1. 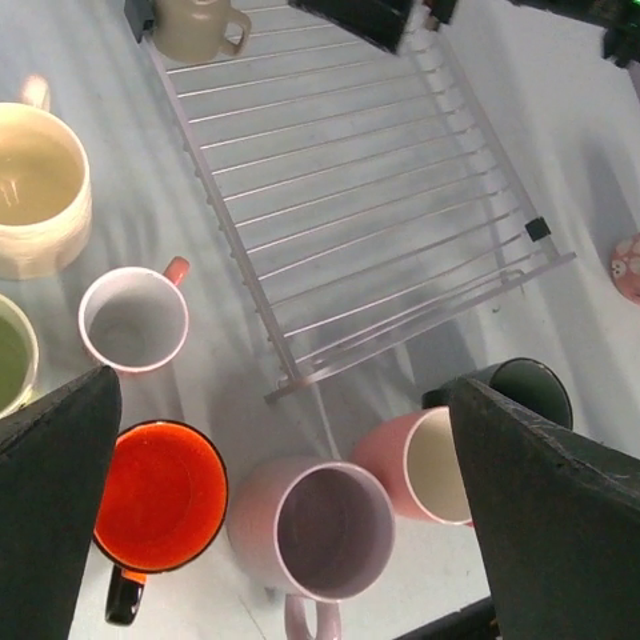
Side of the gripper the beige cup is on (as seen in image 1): left
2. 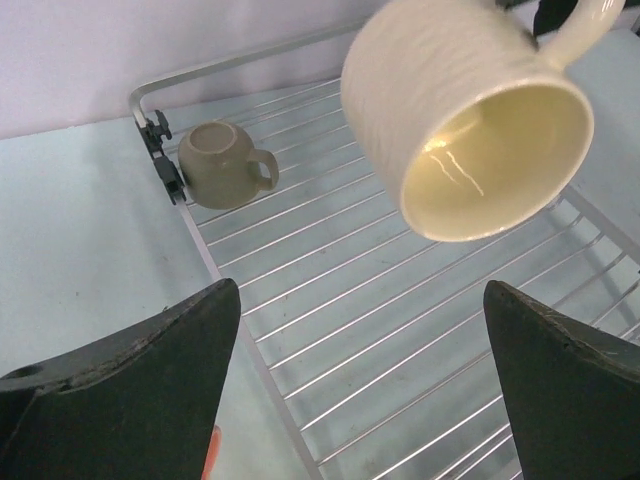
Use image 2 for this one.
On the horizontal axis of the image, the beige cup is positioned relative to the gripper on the left.
